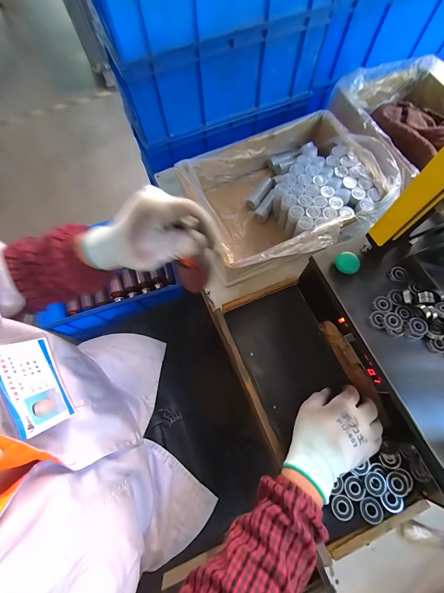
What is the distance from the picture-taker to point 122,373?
1.550 feet

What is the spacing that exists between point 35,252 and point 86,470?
0.844 feet

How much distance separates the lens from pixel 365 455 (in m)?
0.357

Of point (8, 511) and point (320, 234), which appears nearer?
point (8, 511)

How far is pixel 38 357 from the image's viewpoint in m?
0.252

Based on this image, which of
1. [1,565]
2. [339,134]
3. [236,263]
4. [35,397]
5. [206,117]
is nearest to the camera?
[1,565]

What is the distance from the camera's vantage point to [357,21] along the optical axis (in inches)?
23.00

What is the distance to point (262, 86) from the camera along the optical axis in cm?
61.5

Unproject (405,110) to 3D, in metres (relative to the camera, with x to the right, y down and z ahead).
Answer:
(0.395, -0.400, 0.542)

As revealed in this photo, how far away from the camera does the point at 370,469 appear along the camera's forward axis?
0.389 meters

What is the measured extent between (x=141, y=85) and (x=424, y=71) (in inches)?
24.52

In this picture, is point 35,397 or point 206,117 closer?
point 35,397

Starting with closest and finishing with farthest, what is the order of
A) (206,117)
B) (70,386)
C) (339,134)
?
(70,386)
(339,134)
(206,117)

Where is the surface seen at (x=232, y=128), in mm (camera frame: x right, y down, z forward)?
(28, -438, 659)

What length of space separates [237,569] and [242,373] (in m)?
0.238

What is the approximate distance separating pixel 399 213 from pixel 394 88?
51.3 centimetres

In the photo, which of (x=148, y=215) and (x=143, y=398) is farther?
(x=143, y=398)

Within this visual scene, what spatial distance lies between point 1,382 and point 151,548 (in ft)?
1.120

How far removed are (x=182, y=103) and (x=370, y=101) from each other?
0.442 meters

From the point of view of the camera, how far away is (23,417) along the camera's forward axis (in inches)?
8.51

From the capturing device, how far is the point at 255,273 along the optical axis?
0.509 metres

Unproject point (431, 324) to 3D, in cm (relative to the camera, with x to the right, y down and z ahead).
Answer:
(30.4, 4.0, 36.6)

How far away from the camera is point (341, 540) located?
0.364 metres
